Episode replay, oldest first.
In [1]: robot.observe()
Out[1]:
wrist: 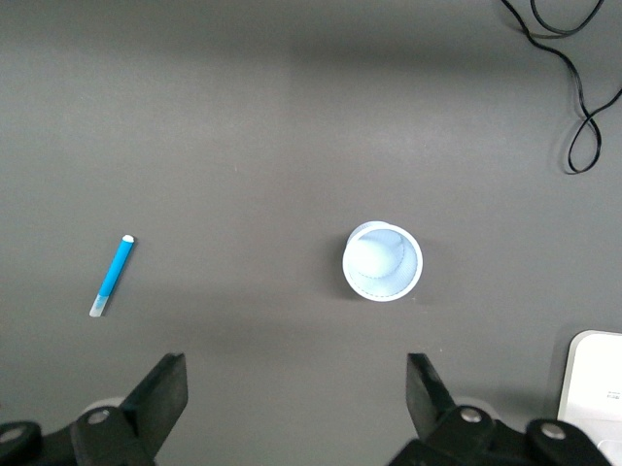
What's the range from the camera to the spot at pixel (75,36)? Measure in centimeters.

51.8 cm

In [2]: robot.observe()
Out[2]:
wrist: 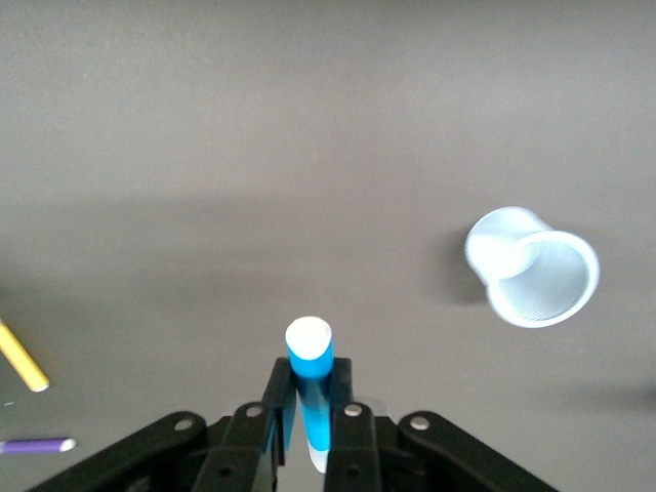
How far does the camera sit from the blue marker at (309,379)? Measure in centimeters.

14.2 cm

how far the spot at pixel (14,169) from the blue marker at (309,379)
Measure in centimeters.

46.1 cm

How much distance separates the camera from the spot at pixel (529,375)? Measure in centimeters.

49.2 cm

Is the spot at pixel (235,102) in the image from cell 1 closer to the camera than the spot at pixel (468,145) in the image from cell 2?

No

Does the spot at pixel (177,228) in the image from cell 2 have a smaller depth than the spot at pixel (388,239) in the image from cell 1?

Yes

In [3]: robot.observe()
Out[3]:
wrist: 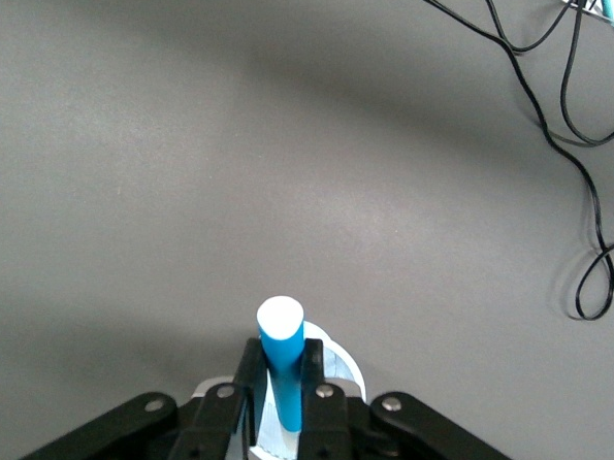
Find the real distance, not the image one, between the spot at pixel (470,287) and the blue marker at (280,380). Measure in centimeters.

29.0 cm

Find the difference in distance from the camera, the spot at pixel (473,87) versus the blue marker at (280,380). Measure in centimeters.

25.3 cm

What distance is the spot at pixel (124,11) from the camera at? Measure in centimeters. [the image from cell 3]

37.7 cm

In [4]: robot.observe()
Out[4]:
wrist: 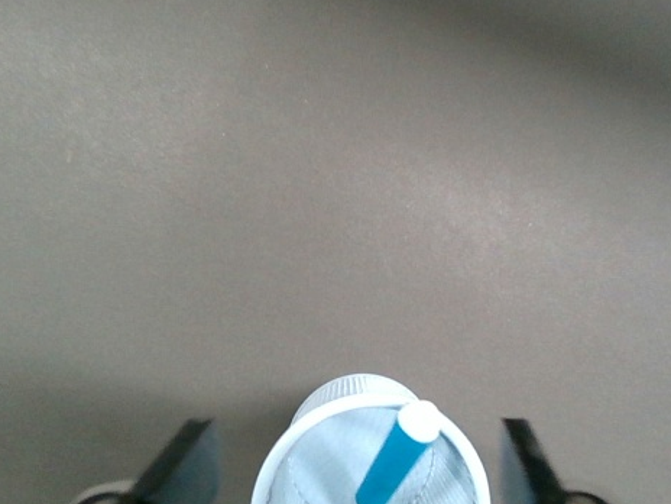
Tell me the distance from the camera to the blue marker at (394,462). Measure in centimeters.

21.2 cm

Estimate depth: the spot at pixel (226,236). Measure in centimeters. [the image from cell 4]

31.6 cm

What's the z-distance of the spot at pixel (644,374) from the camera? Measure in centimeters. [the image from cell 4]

31.4 cm

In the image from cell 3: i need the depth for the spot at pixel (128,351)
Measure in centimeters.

35.4 cm

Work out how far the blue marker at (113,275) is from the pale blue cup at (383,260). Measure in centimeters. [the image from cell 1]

39.2 cm

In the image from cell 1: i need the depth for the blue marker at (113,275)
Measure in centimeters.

54.7 cm

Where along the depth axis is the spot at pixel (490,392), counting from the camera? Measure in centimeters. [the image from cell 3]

38.4 cm

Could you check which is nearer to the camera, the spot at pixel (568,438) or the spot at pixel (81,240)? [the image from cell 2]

The spot at pixel (81,240)

